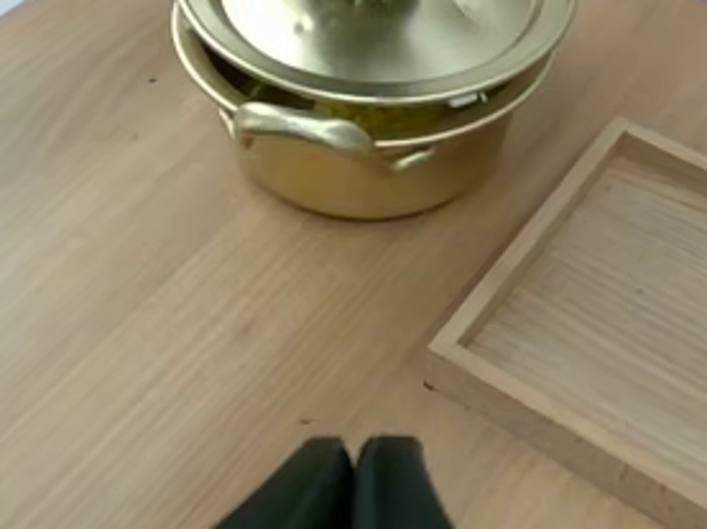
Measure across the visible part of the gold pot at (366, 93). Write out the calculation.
True span ≈ 16.0 cm
Edge pixels: (184, 64), (574, 15)
Span in pixels = √((574 - 184)² + (64 - 15)²) = 393 px
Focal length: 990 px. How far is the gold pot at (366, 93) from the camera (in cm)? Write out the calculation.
Distance = focal length · true span / span in pixels = 990 · 16.0 / 393 = 40.3 cm
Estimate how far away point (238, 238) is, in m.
0.429
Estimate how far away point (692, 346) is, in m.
0.398
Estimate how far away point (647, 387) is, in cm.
38.4
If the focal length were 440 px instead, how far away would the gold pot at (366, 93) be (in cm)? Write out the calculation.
Distance = focal length · true span / span in pixels = 440 · 16.0 / 393 = 17.9 cm
